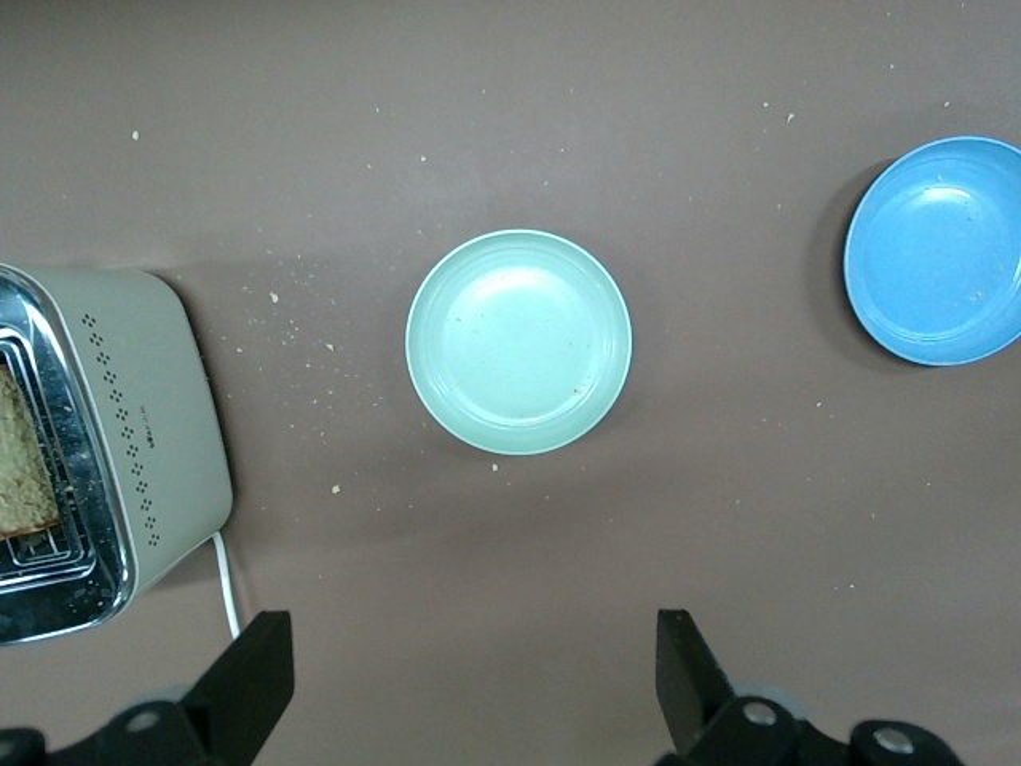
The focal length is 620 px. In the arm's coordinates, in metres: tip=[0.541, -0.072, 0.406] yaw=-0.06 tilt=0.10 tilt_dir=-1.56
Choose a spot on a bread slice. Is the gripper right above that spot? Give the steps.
Bread slice: at (26, 490)
Going straight down, the gripper lands at: (500, 375)
Offset right in the picture ≈ -0.296 m
Offset up in the picture ≈ -0.036 m
Picture right, in the arm's axes = (cos(yaw), sin(yaw)) = (cos(-0.06), sin(-0.06)) = (0.998, -0.060)
Picture up, in the arm's axes = (-sin(yaw), cos(yaw)) = (0.060, 0.998)
Move = offset right · picture right + offset up · picture up = -0.296 · (0.998, -0.060) + (-0.036) · (0.060, 0.998) = (-0.298, -0.018) m
Goal = tip + move = (0.541, -0.072) + (-0.298, -0.018) = (0.243, -0.090) m
Length of the move = √((-0.298)² + (-0.018)²) = 0.299 m
Lined up (within 0.02 m)? 0.299 ≥ 0.02, so no
